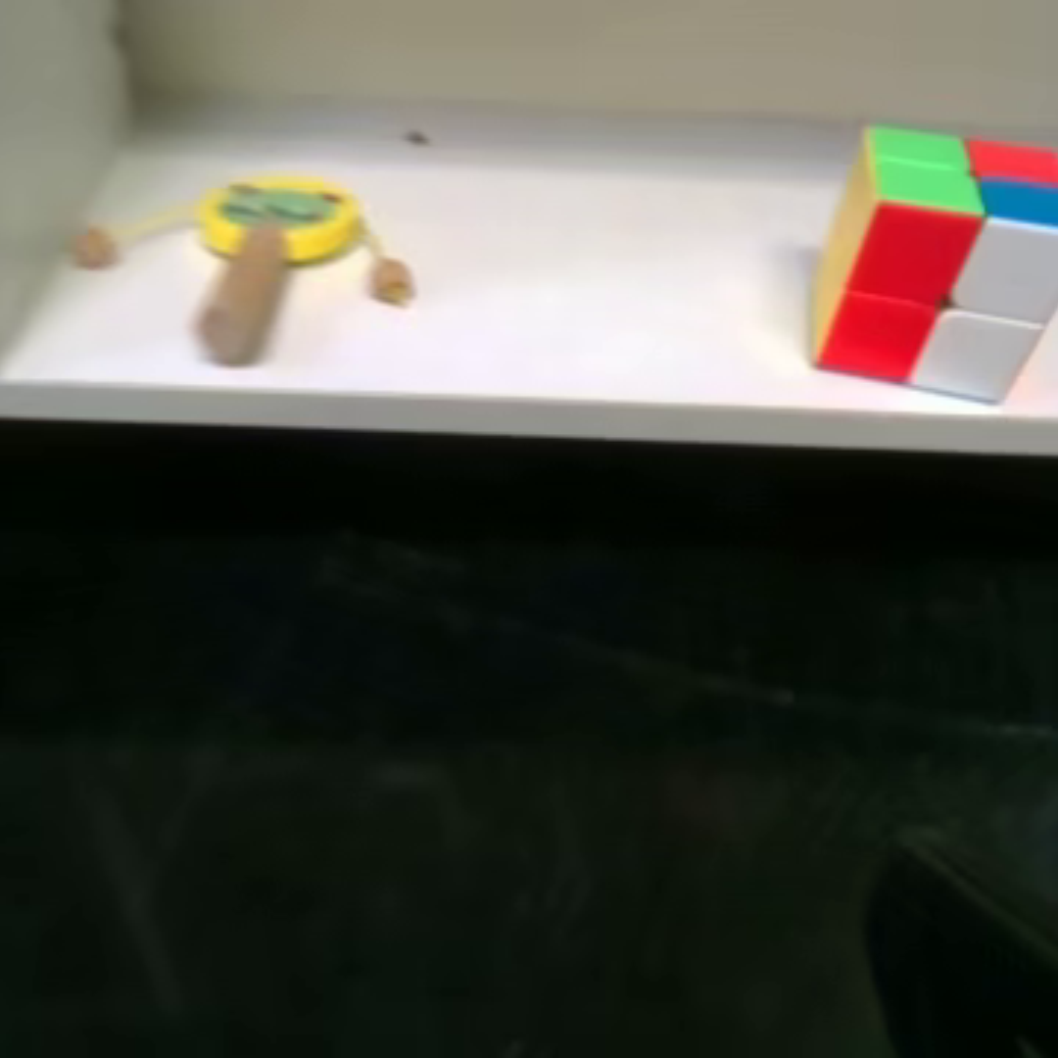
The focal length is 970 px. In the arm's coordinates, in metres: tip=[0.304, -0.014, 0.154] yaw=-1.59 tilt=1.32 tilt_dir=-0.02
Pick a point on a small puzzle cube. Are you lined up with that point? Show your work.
Small puzzle cube: pixel (962, 236)
Spot straight below the gripper: below the image
Gap right in the image ≈ 0.130 m
Gap up in the image ≈ 0.170 m
Image right, in the arm's axes = (cos(yaw), sin(yaw)) = (cos(-1.59), sin(-1.59)) = (-0.019, -1.000)
Image up, in the arm's axes = (-sin(yaw), cos(yaw)) = (1.000, -0.019)
Move = gap right × image right + gap up × image up = 0.130 × (-0.019, -1.000) + 0.170 × (1.000, -0.019) = (0.168, -0.133) m
Target = tip + move = (0.304, -0.014) + (0.168, -0.133) = (0.472, -0.147) m
Length of the move = √(0.168² + (-0.133)²) = 0.214 m
Lined up (within 0.02 m)? 0.214 ≥ 0.02, so no
